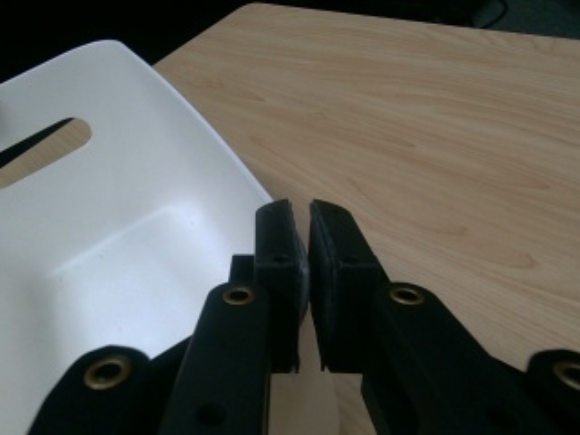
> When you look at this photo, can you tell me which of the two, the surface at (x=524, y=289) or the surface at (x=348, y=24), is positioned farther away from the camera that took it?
The surface at (x=348, y=24).
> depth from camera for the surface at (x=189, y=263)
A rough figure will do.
275 millimeters.
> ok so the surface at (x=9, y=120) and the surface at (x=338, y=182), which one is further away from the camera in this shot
The surface at (x=338, y=182).
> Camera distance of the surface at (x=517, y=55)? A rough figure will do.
386 millimeters.
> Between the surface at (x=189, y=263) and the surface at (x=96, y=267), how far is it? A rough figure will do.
78 millimeters.
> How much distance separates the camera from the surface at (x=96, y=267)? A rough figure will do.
290 millimeters.
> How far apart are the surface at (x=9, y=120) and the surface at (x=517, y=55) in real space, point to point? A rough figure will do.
432 millimeters.
